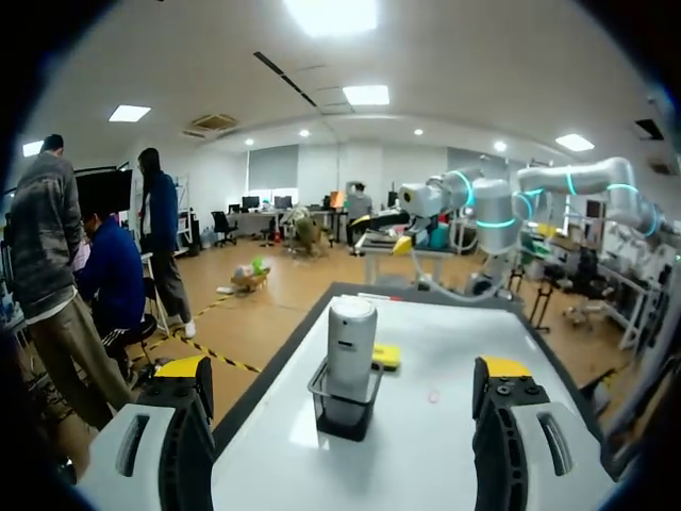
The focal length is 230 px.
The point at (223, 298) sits 7.5 ft from the camera.
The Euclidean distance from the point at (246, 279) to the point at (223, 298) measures 1.2 ft.
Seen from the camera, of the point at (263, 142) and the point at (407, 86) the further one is the point at (263, 142).
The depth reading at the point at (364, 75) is 6.5 ft.
